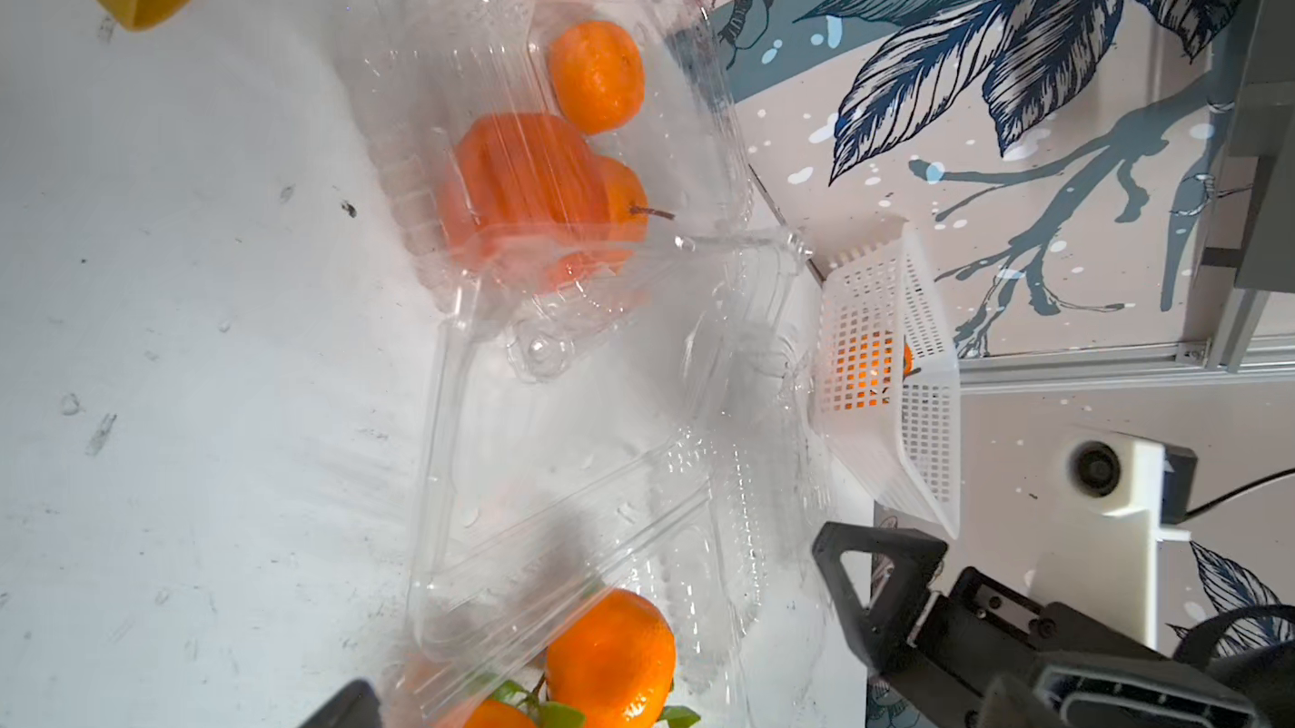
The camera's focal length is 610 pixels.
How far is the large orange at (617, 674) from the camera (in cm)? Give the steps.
Real size: about 5.6 cm
Endpoints: (573, 625), (657, 719)
Apparent size = sqrt((657 - 573)^2 + (719 - 625)^2) = 126 px
Depth = focal length * real size / apparent size = 610 * 5.6 / 126 = 27.1 cm
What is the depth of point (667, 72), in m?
0.47
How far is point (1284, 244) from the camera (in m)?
0.38
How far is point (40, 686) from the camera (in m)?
0.17
